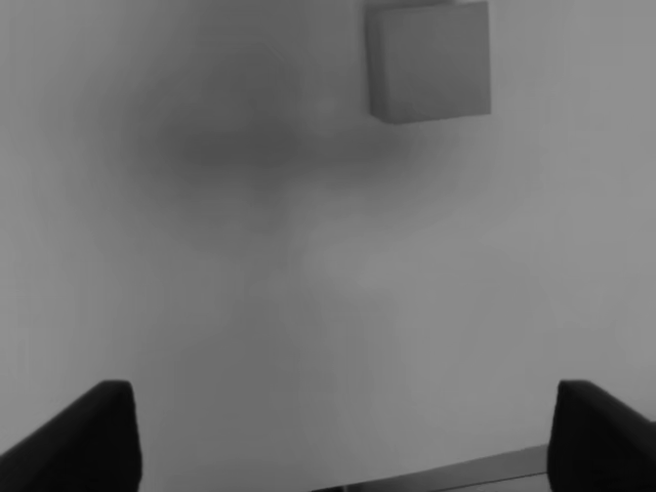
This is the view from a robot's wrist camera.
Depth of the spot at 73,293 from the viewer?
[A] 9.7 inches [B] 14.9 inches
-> [A] 9.7 inches
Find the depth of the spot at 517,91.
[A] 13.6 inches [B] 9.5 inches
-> [B] 9.5 inches
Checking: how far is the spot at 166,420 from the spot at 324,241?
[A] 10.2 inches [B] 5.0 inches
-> [B] 5.0 inches
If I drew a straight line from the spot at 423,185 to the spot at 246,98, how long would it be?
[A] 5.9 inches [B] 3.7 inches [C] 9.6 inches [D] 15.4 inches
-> [B] 3.7 inches
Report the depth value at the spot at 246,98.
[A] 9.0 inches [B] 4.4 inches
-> [A] 9.0 inches
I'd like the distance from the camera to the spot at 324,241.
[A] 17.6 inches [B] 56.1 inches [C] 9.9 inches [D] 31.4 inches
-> [C] 9.9 inches
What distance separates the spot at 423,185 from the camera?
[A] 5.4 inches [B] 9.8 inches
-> [B] 9.8 inches
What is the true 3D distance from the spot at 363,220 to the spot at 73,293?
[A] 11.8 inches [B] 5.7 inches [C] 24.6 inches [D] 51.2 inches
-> [B] 5.7 inches
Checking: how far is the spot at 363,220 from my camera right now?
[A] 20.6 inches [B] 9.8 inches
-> [B] 9.8 inches
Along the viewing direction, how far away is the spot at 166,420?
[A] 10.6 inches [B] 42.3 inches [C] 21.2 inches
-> [A] 10.6 inches
